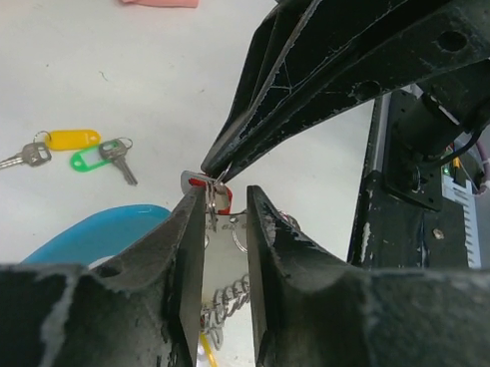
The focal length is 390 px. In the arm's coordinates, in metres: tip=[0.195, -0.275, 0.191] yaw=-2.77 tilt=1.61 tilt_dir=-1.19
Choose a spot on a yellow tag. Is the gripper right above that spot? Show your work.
Yellow tag: pixel (57, 139)
Going straight down, the gripper lands at: (168, 332)
Error right in the image ≈ -0.118 m
Error up in the image ≈ 0.154 m
Image right, in the arm's axes = (cos(yaw), sin(yaw)) = (cos(-2.77), sin(-2.77)) = (-0.932, -0.363)
Image up, in the arm's axes = (-sin(yaw), cos(yaw)) = (0.363, -0.932)
Move = error right · image right + error up · image up = -0.118 · (-0.932, -0.363) + 0.154 · (0.363, -0.932) = (0.166, -0.101) m
New position = tip + move = (0.195, -0.275) + (0.166, -0.101) = (0.361, -0.376) m
Length of the move = √(0.166² + (-0.101)²) = 0.194 m
Lined up (within 0.02 m)? 0.194 ≥ 0.02, so no
